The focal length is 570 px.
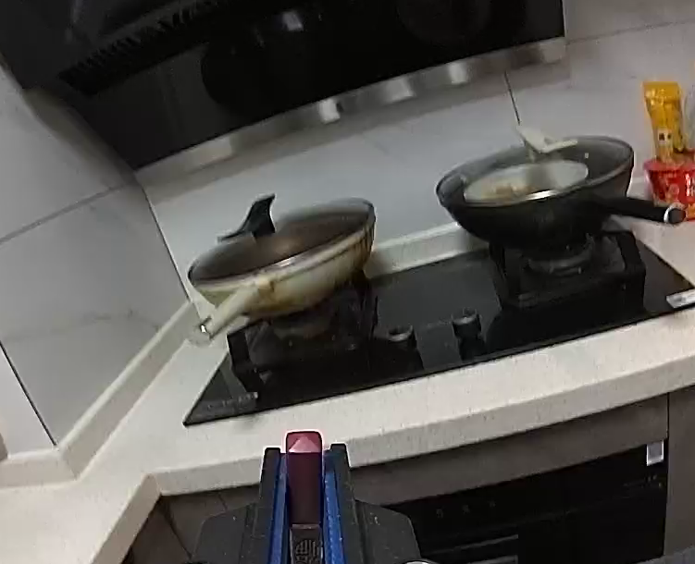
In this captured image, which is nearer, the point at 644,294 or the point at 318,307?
the point at 644,294

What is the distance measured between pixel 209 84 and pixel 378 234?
0.452 meters

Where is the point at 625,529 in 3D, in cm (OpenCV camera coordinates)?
(39.1, 33.2, 67.5)

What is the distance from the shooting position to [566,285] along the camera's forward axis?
0.803 m

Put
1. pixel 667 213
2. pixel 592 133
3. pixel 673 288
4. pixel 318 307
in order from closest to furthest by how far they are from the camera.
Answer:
pixel 667 213
pixel 673 288
pixel 318 307
pixel 592 133

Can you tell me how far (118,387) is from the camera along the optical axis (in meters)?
0.901

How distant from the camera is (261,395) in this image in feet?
2.662

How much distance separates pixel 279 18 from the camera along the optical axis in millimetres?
895

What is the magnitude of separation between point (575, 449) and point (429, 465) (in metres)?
0.180

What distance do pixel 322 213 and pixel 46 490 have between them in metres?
0.614

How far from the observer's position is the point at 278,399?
782 mm

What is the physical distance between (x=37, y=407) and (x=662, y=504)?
884 mm

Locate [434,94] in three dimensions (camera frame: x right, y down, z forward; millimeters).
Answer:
(172, -365, 1072)

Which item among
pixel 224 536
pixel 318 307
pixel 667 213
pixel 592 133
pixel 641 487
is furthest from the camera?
pixel 592 133

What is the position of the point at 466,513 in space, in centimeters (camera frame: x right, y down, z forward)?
(15.8, 29.5, 68.7)

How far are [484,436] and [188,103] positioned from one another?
0.775m

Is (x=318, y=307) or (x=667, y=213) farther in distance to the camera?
(x=318, y=307)

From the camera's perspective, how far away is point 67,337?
826 mm

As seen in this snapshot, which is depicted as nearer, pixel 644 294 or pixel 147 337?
pixel 644 294

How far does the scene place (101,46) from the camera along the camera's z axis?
31.06 inches

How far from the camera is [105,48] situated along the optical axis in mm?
799

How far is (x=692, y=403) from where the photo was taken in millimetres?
601

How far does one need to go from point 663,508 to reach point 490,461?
0.279 metres
